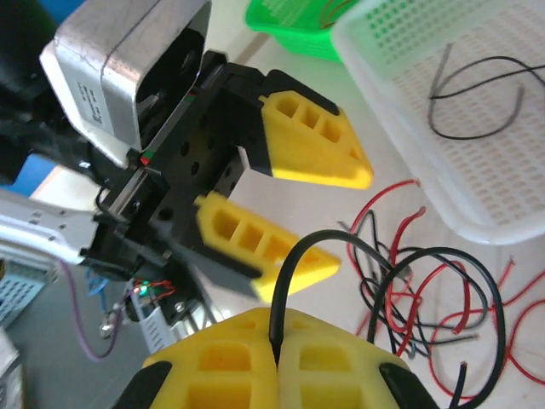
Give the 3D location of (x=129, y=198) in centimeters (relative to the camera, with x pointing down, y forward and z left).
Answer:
(-0.2, 13.9, 5.9)

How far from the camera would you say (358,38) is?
428 mm

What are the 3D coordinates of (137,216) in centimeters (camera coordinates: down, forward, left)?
(0.5, 14.8, 5.9)

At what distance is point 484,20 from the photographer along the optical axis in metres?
0.426

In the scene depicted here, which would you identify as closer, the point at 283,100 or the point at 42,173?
the point at 283,100

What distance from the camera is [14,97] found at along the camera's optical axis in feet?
0.487

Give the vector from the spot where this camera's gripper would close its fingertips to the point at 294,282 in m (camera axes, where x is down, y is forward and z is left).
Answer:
(-0.003, 0.038, -0.008)

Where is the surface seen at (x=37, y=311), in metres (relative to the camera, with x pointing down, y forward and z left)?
(0.232, 0.718, 0.507)

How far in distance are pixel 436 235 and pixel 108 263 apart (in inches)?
15.65

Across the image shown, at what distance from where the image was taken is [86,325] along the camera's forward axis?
603mm

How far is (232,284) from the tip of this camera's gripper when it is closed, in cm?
4.4

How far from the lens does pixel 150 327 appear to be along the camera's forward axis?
0.520 m

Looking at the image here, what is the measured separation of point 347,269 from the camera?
15.37 inches

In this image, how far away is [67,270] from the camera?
711 mm

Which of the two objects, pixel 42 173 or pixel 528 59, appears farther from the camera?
pixel 42 173

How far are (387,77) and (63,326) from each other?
724 mm

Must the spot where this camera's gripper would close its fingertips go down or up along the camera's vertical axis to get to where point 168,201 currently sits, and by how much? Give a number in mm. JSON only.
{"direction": "up", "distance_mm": 35}

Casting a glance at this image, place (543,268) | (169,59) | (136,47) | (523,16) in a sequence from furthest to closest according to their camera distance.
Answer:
(523,16), (543,268), (169,59), (136,47)

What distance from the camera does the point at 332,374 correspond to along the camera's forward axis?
6.1 centimetres

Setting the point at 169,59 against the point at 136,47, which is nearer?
the point at 136,47

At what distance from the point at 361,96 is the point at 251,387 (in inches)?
19.33

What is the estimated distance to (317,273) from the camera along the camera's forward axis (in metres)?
0.135

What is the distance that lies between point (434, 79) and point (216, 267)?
42.1 centimetres

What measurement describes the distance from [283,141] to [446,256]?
0.257 m

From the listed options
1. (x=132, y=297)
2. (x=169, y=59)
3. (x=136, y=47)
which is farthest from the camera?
(x=132, y=297)

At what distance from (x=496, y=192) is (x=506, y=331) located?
133 millimetres

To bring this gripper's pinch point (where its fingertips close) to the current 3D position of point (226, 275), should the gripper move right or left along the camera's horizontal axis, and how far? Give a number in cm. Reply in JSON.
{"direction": "left", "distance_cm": 1.9}
